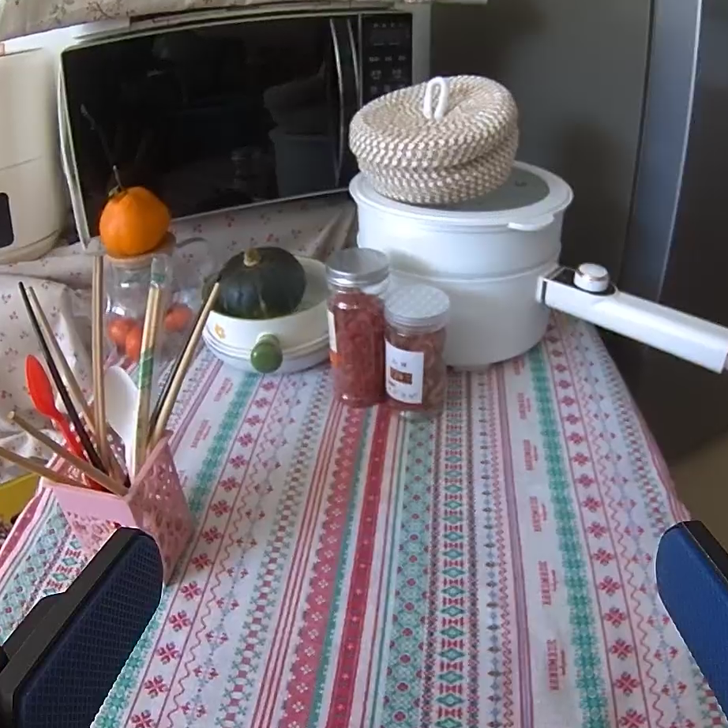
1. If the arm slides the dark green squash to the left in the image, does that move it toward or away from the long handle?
away from
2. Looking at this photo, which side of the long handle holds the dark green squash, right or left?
left
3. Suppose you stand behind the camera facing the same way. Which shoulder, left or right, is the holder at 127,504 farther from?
right
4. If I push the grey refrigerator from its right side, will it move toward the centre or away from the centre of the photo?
toward the centre
